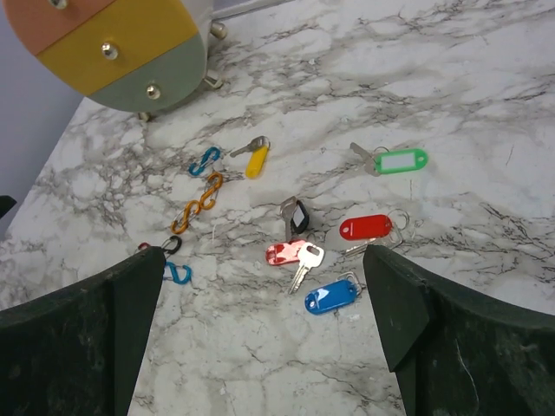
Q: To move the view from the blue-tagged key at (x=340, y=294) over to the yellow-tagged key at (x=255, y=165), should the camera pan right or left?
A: left
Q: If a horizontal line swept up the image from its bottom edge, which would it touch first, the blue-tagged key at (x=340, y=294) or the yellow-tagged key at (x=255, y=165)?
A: the blue-tagged key
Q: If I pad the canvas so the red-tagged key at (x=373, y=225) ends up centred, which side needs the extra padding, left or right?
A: right
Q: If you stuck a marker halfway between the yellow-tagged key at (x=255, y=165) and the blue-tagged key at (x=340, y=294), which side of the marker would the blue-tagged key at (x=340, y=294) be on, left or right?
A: right
